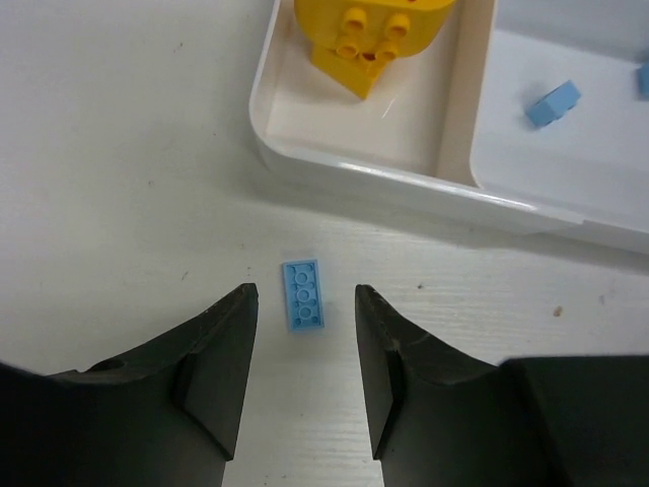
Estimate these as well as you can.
Which way the blue brick at (300, 276) moves to reach the white tray at (440, 141), left or right in the image: right.
The vertical direction in the picture that takes the white tray at (440, 141) to the blue brick at (300, 276) is down.
